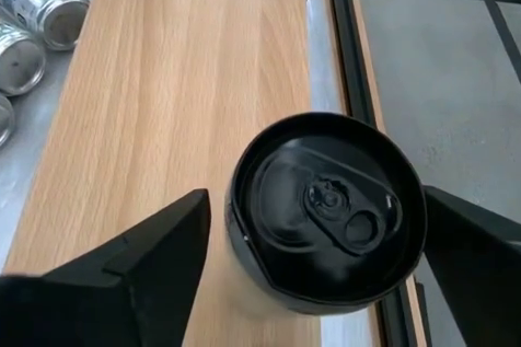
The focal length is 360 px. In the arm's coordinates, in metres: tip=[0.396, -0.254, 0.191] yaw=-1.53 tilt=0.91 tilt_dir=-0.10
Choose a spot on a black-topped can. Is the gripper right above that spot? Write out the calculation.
Black-topped can: at (326, 222)
Spot straight below the gripper: (312, 209)
Gap right in the picture ≈ -0.001 m
Gap up in the picture ≈ -0.010 m
Picture right, in the arm's axes = (cos(yaw), sin(yaw)) = (cos(-1.53), sin(-1.53)) = (0.041, -0.999)
Picture up, in the arm's axes = (-sin(yaw), cos(yaw)) = (0.999, 0.041)
Move = gap right × picture right + gap up × picture up = -0.001 × (0.041, -0.999) + (-0.010) × (0.999, 0.041) = (-0.010, 0.001) m
New position = tip + move = (0.396, -0.254) + (-0.010, 0.001) = (0.386, -0.253) m
Distance to move = √((-0.010)² + 0.001²) = 0.010 m
Lined up (within 0.02 m)? 0.010 < 0.02, so yes
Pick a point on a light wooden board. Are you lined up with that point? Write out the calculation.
Light wooden board: at (187, 74)
Spot straight below the gripper: (312, 209)
Gap right in the picture ≈ -0.063 m
Gap up in the picture ≈ 0.162 m
Picture right, in the arm's axes = (cos(yaw), sin(yaw)) = (cos(-1.53), sin(-1.53)) = (0.041, -0.999)
Picture up, in the arm's axes = (-sin(yaw), cos(yaw)) = (0.999, 0.041)
Move = gap right × picture right + gap up × picture up = -0.063 × (0.041, -0.999) + 0.162 × (0.999, 0.041) = (0.159, 0.070) m
New position = tip + move = (0.396, -0.254) + (0.159, 0.070) = (0.555, -0.184) m
Distance to move = √(0.159² + 0.070²) = 0.174 m
Lined up (within 0.02 m)? 0.174 ≥ 0.02, so no
